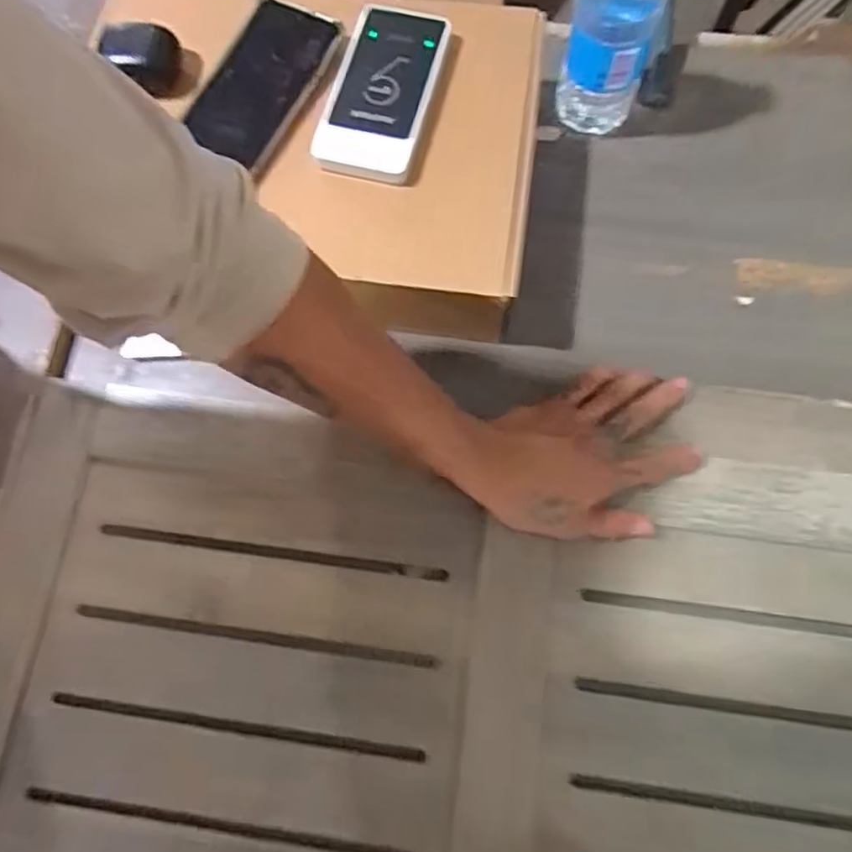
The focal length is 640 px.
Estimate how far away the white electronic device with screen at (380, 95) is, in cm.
48.4
